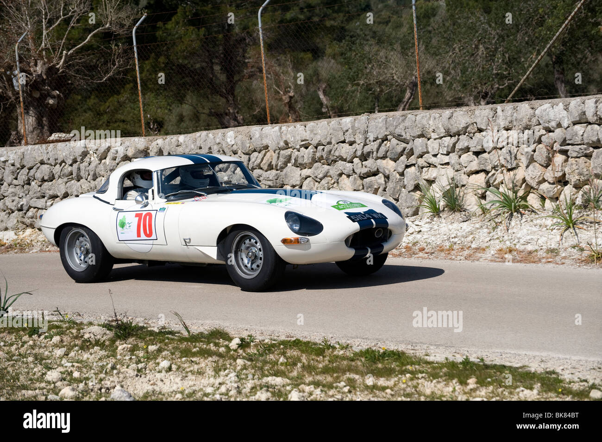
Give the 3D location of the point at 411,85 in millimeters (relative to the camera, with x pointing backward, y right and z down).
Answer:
(-24250, 4204, -5152)

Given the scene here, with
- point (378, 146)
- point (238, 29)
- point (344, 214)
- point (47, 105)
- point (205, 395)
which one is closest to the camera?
point (205, 395)

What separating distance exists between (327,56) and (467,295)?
1415 centimetres

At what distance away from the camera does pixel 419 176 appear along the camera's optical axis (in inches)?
465

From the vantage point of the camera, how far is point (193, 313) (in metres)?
6.84

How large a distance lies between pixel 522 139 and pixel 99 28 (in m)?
15.5

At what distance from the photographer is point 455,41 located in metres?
25.1

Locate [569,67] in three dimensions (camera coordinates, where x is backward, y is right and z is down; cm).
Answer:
(-2477, 1039, -592)

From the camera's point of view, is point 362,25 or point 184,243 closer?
point 184,243

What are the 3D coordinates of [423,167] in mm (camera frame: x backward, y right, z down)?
(-11789, 2266, -994)

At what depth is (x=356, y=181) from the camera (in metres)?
12.5

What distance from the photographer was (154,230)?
8.12 meters

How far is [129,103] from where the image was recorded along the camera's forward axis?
21.3m

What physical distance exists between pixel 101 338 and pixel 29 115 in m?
14.0

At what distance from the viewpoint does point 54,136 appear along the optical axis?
17812 millimetres

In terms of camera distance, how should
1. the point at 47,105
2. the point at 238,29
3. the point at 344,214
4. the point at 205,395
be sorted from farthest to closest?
the point at 238,29, the point at 47,105, the point at 344,214, the point at 205,395

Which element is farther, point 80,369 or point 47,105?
point 47,105

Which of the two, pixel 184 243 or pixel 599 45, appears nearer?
pixel 184 243

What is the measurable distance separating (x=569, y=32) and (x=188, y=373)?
23.0 metres

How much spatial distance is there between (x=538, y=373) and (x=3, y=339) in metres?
4.81

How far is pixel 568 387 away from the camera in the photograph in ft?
13.5

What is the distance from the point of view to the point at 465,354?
500 centimetres

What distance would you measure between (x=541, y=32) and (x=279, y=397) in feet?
76.0
